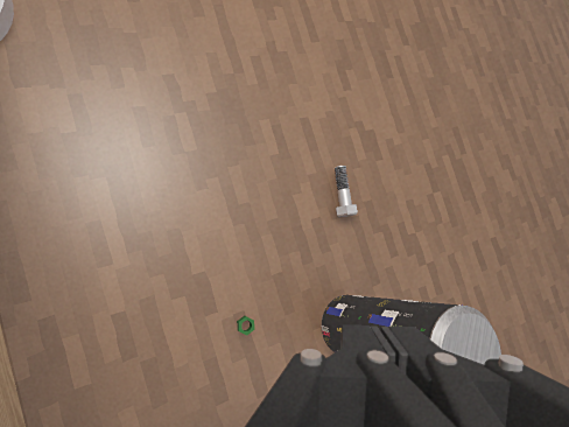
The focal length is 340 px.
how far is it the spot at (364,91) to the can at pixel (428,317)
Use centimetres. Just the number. 25.8
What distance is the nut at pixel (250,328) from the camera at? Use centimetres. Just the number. 27.2
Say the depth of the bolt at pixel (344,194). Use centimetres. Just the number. 31.5
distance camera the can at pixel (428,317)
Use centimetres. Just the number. 19.3
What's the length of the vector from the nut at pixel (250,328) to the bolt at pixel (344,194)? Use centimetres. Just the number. 14.6
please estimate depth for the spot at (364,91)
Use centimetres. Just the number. 36.5
